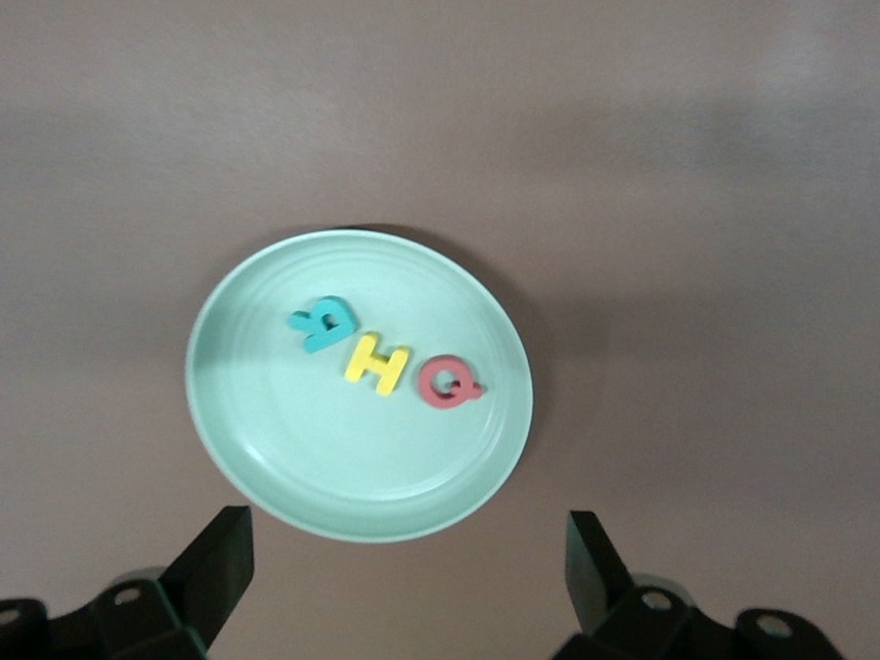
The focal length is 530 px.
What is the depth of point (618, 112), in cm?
27.2
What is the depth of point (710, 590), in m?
0.378
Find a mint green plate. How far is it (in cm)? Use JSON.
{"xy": [242, 454], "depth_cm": 33.4}
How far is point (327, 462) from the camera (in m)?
0.347
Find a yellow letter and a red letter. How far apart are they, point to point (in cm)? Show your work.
Yellow letter: pixel (376, 365), depth ≈ 31.2 cm
Red letter: pixel (451, 385), depth ≈ 32.0 cm
Gap across the image ≈ 4.6 cm
Depth gap = 32.0 − 31.2 = 0.8 cm
Distance = √(gap across the image² + depth gap²) = √(4.6² + 0.8²) = 4.7 cm
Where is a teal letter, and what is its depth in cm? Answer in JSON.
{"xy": [323, 326], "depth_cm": 30.7}
